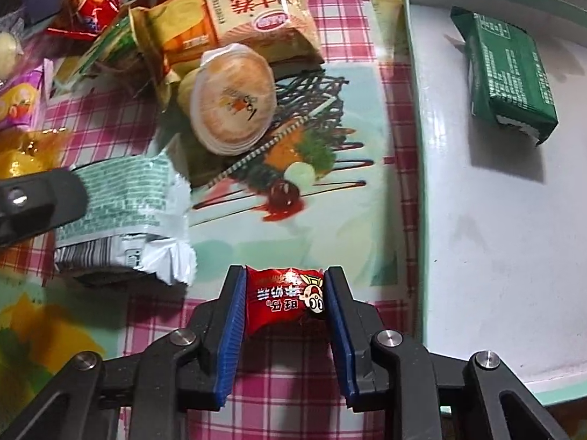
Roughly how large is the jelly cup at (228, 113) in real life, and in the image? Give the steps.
Real span ~ 5.1 cm
Opposite edges: (217, 155), (247, 46)
Apparent span = sqrt((247 - 217)**2 + (155 - 46)**2) = 113 px
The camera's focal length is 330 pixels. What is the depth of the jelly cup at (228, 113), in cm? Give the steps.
Depth = focal length * real span / apparent span = 330 * 5.1 / 113 = 14.9 cm
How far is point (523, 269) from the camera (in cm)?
11.4
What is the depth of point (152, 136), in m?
0.17
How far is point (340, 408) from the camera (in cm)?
10.9
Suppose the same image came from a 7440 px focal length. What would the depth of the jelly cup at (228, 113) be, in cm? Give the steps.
Depth = focal length * real span / apparent span = 7440 * 5.1 / 113 = 335.8 cm
